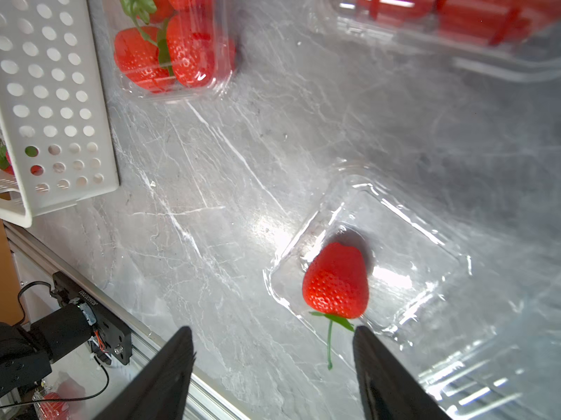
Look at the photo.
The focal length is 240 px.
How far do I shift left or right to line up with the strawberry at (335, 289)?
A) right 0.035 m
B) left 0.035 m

A)

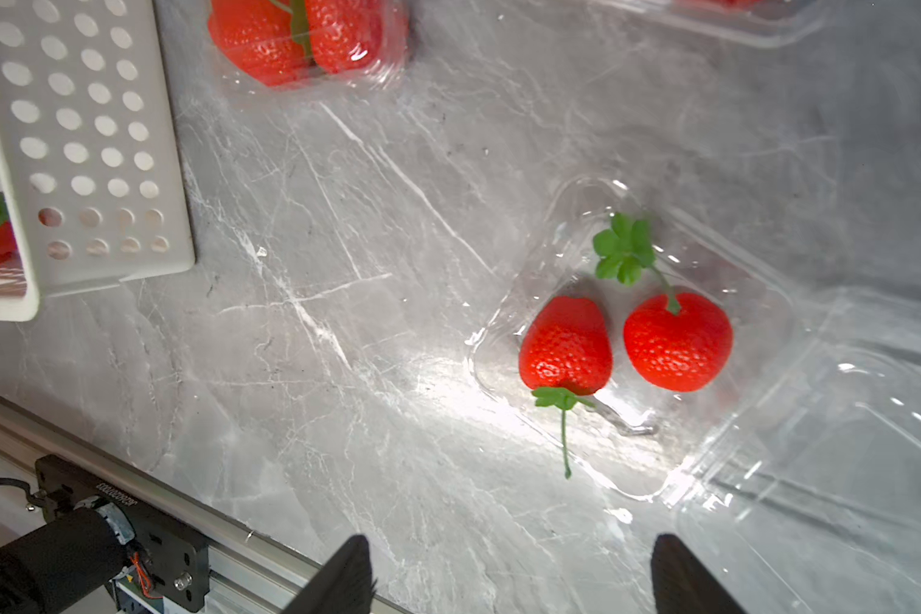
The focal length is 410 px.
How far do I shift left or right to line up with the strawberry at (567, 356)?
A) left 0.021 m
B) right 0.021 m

B)

